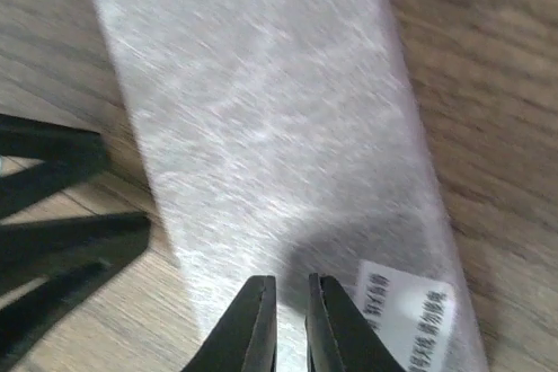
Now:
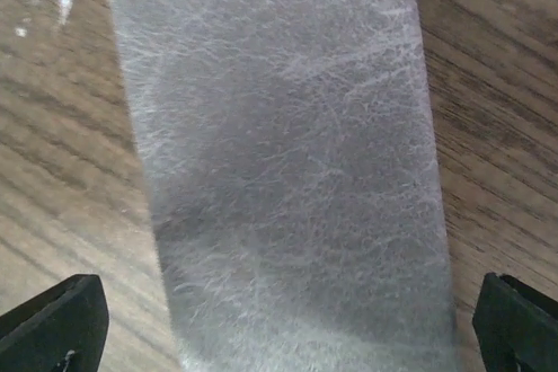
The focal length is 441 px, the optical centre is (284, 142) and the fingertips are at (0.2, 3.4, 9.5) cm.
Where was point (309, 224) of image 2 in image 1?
[264, 96]
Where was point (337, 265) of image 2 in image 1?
[296, 135]
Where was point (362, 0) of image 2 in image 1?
out of view
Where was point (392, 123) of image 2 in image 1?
out of view
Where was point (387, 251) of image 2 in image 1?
[341, 111]
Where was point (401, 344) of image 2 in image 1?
[370, 209]
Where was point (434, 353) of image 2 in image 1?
[404, 215]
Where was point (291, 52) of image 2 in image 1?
out of view
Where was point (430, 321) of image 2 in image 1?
[395, 180]
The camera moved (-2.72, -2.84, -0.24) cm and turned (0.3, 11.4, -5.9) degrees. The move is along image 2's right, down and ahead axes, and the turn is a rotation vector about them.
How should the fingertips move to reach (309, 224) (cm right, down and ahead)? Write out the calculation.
Same point in image 1: (264, 96)
Lens distortion: small
Without the rotation = (264, 96) rotated by (-0.3, -11.4, 5.9) degrees = (179, 91)
Disparity in y = 91 − 224 = -133 px
Pixels from centre = 91 − 142 = -51 px
Depth = (focal length × move down − pixels from centre × move ahead) ÷ disparity = (441 × (-2.84) − (-51) × (-0.24)) ÷ (-133) = (-1252.44 − 12.24) ÷ (-133) = -1264.68 ÷ (-133) = 9.5 cm
Right of the camera = (x − centre x) × depth ÷ focal length = (309 − 284) × 9.5 ÷ 441 = 0.5 cm
Down from the camera = (y − centre y) × depth ÷ focal length = (224 − 142) × 9.5 ÷ 441 = 1.8 cm
From the fingertips = (right, down, depth) − fingertips = (0.5, 1.8, 9.5) − (0.2, 3.4, 9.5) = (0.3, -1.6, 0.0) cm
Is that point where the fingertips would close? maybe
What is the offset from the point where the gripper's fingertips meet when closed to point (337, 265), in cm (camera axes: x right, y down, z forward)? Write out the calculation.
Same point in image 1: (296, 135)
Lens distortion: small
Without the rotation = (296, 135) rotated by (-0.3, -11.4, 5.9) degrees = (208, 134)
Disparity in y = 134 − 265 = -131 px
Pixels from centre = 134 − 142 = -8 px
Depth = (focal length × move down − pixels from centre × move ahead) ÷ disparity = (441 × (-2.84) − (-8) × (-0.24)) ÷ (-131) = (-1252.44 − 1.92) ÷ (-131) = -1254.36 ÷ (-131) = 9.6 cm
Right of the camera = (x − centre x) × depth ÷ focal length = (337 − 284) × 9.6 ÷ 441 = 1.2 cm
Down from the camera = (y − centre y) × depth ÷ focal length = (265 − 142) × 9.6 ÷ 441 = 2.7 cm
From the fingertips = (right, down, depth) − fingertips = (1.2, 2.7, 9.6) − (0.2, 3.4, 9.5) = (1.0, -0.7, 0.1) cm
Is that point where the fingertips would close? yes
